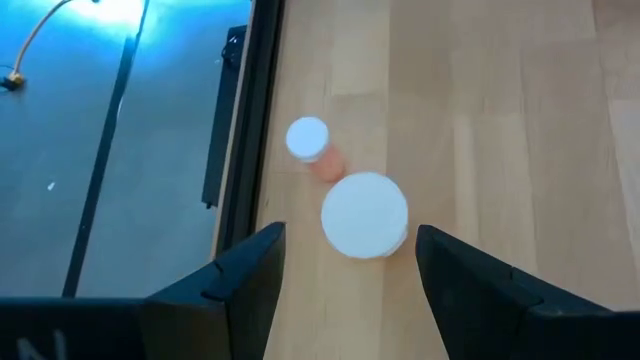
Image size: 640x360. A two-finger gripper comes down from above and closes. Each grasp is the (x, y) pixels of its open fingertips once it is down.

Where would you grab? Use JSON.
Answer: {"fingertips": [[329, 260], [414, 185]]}

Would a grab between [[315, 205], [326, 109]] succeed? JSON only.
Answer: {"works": true}

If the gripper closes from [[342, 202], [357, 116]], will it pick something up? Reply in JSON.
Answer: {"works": false, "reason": "blocked"}

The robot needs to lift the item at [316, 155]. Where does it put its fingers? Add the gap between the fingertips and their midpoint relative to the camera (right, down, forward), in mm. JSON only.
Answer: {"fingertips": [[293, 177], [349, 133]], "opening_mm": 48, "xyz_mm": [-1, -19, 218]}

